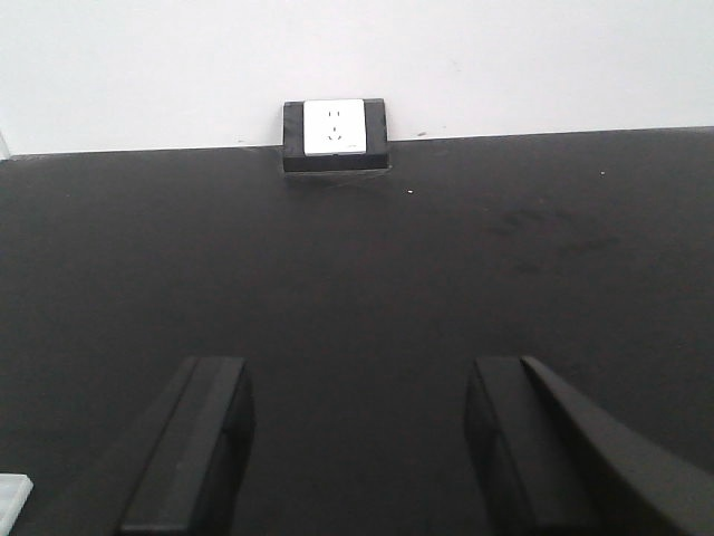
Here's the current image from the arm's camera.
far object the point at (409,214) vs the point at (106,328): the point at (409,214)
far object the point at (271,204) vs the point at (153,415): the point at (271,204)
far object the point at (455,440) vs the point at (183,166): the point at (183,166)
